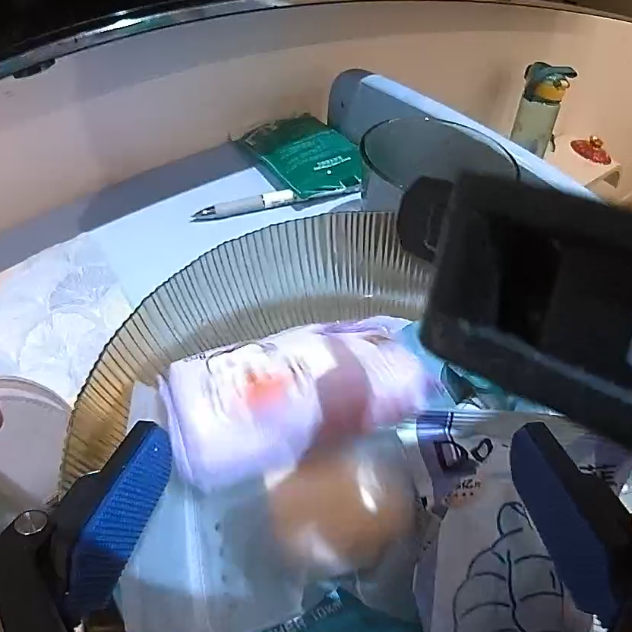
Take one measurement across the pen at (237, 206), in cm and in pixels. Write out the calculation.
Actual size ≈ 8.4 cm
Edge pixels: (192, 217), (294, 194)
Size in the image = √((294 − 192)² + (217 − 194)²) = 105 px
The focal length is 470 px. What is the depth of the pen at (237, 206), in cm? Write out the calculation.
Distance from the camera = focal length × actual size ÷ size in the image = 470 × 8.4 ÷ 105 = 37.6 cm
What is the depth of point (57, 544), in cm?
6.3
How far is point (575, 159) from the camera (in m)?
0.856
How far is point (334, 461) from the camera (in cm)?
14.0
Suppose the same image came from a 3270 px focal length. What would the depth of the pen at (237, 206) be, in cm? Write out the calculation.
Distance from the camera = focal length × actual size ÷ size in the image = 3270 × 8.4 ÷ 105 = 261.6 cm
